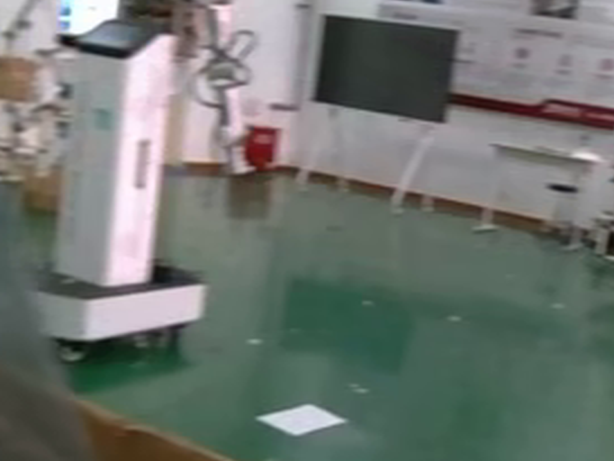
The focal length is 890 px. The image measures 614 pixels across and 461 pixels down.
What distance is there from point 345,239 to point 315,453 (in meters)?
3.265

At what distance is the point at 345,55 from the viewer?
7236 mm

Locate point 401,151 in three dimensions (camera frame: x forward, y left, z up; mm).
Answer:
(7163, -778, 629)

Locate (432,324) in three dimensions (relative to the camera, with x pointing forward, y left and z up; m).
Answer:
(4.197, -0.611, -0.456)

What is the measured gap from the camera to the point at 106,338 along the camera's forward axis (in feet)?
10.444

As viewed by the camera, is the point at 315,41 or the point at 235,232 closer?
the point at 235,232

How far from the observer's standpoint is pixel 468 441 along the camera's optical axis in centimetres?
289.6

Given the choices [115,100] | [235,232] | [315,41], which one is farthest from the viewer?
[315,41]

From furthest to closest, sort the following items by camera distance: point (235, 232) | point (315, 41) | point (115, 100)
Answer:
point (315, 41) → point (235, 232) → point (115, 100)

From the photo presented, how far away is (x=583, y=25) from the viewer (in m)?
6.614

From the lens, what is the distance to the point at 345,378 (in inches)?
132.75

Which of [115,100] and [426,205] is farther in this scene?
[426,205]

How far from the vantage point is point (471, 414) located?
3.132 m

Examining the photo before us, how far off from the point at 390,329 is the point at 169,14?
5.470ft

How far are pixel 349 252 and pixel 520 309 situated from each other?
50.23 inches

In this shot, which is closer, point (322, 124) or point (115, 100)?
point (115, 100)

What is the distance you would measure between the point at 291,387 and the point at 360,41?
4.491m

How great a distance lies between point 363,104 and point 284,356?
156.28 inches

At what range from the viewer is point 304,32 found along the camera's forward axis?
7654 mm

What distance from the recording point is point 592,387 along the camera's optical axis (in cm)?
353.8

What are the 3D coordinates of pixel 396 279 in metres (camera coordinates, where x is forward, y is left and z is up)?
(4.975, -0.517, -0.282)

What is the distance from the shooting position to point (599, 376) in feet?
12.201

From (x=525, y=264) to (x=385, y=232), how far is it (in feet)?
3.313
